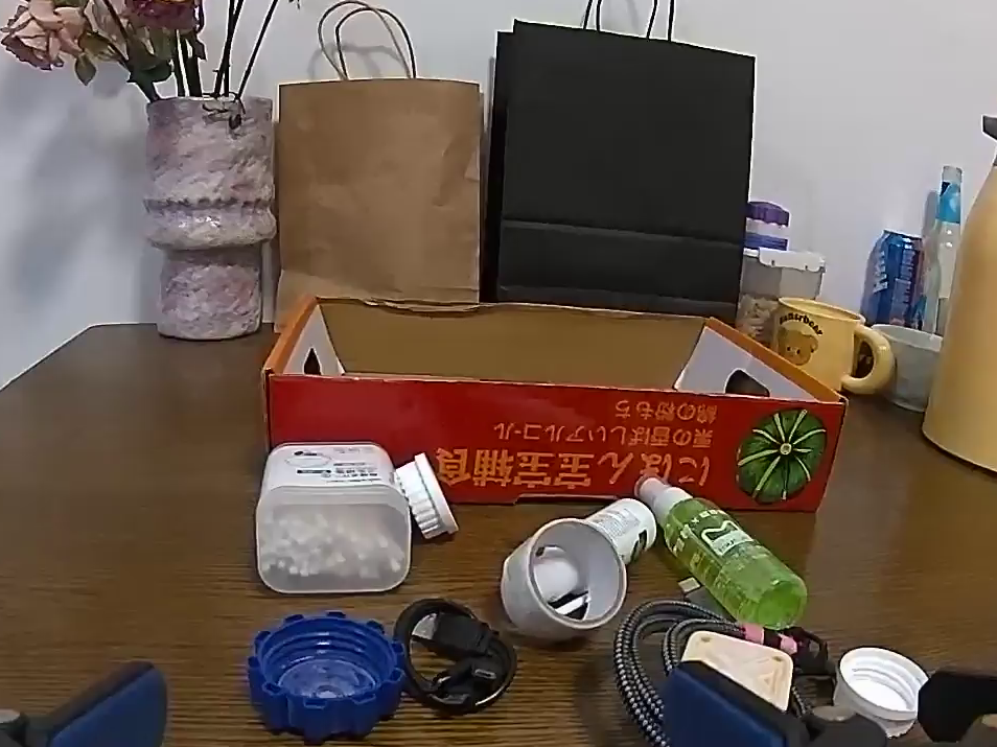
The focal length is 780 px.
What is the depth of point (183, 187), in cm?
67.1
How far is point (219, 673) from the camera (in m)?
0.279
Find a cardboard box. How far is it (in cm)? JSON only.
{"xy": [516, 398], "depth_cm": 39.5}
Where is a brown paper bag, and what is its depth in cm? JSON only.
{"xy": [377, 162], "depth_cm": 73.5}
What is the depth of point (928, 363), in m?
0.630
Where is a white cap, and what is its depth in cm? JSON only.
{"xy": [418, 483], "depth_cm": 36.7}
